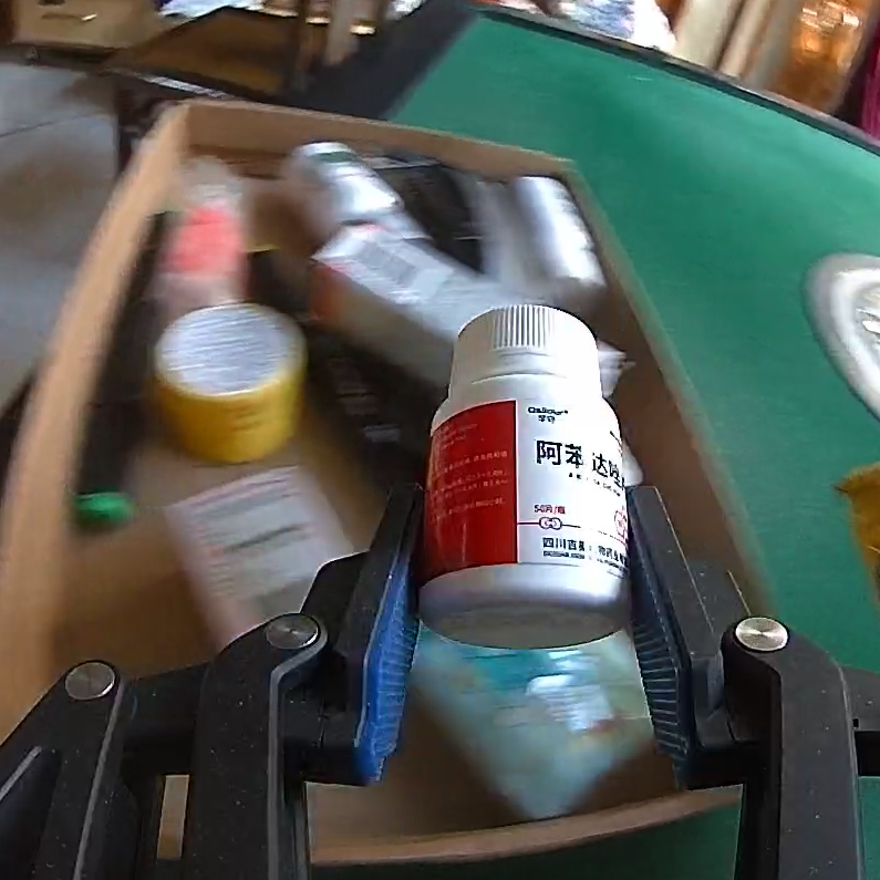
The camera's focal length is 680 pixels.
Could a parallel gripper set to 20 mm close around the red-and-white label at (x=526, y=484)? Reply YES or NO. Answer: NO
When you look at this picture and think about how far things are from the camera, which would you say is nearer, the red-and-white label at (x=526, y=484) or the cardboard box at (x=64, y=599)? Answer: the red-and-white label
